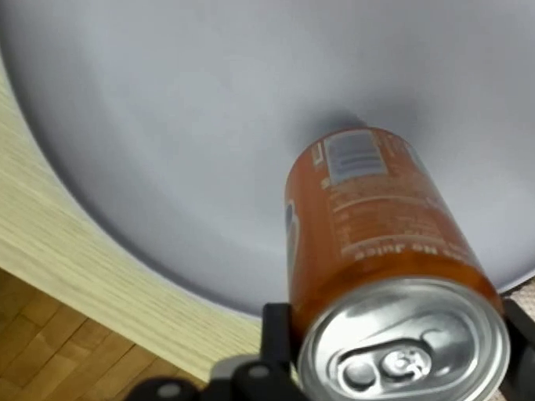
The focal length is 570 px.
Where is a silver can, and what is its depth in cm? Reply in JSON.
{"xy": [403, 359], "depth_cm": 14.7}
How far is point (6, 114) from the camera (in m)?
0.25
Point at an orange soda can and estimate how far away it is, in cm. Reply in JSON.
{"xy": [399, 326], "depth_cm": 14.4}
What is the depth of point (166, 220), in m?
0.26
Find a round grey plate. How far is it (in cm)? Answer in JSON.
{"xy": [180, 89], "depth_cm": 23.4}
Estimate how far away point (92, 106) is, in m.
0.24
